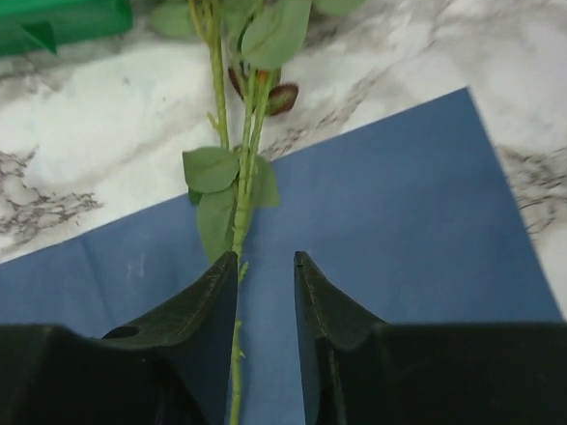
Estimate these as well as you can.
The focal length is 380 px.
<question>Which one is closer to the lens, pixel (335,169) or pixel (401,406), in this image?</question>
<answer>pixel (401,406)</answer>
<question>Tell me the distance from the viewpoint to pixel (549,352). Answer in inches.</question>
<answer>1.3</answer>
<question>Estimate the true distance between pixel (452,241) and pixel (499,11). Answer in inches.</question>
<answer>6.1</answer>
<question>What's the range from the camera to pixel (452,241) (inches)?</question>
<answer>9.4</answer>
<question>Checking: how far is pixel (326,417) from my camera right now (inches)?</question>
<answer>2.5</answer>
<question>What's the distance from my viewpoint to pixel (537,95) (inches)?</question>
<answer>9.6</answer>
<question>Report the point-to-point distance between pixel (537,95) and pixel (335,169). Answer in inches.</question>
<answer>5.5</answer>
<question>What's the spatial distance between pixel (401,406) and pixel (549,352) (inches)?</question>
<answer>0.6</answer>
